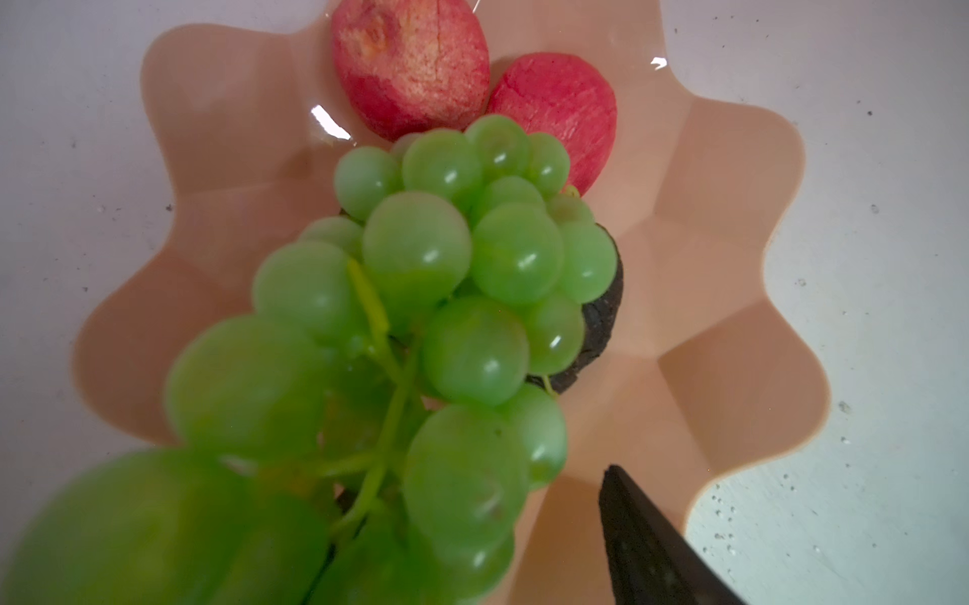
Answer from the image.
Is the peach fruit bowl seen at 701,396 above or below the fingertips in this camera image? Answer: above
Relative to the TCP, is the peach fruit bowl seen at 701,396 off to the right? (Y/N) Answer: Y
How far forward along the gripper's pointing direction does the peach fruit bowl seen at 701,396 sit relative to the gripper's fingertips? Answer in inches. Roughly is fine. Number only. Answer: 2
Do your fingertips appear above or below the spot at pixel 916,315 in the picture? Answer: below
